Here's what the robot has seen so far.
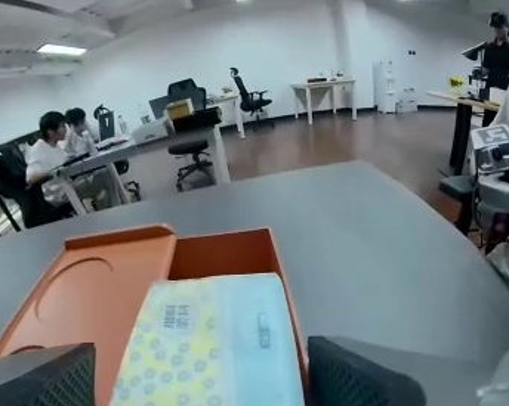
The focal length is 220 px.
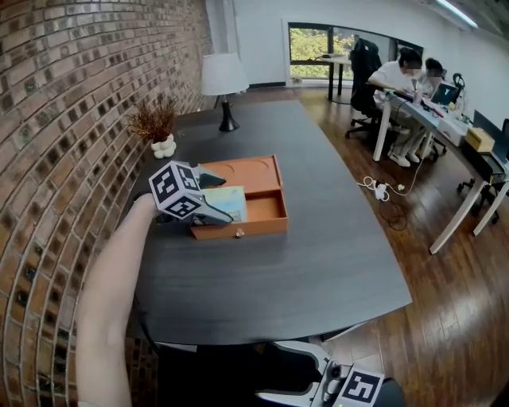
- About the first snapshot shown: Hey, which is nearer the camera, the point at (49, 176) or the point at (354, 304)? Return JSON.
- {"answer": "point at (354, 304)"}
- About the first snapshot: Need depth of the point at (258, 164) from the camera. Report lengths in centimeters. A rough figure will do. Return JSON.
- {"answer_cm": 276}
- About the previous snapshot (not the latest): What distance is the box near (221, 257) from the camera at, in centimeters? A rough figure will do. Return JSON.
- {"answer_cm": 22}
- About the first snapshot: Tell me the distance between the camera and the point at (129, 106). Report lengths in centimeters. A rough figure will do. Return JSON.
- {"answer_cm": 397}
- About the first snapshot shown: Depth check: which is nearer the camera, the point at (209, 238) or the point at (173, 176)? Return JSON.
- {"answer": "point at (209, 238)"}
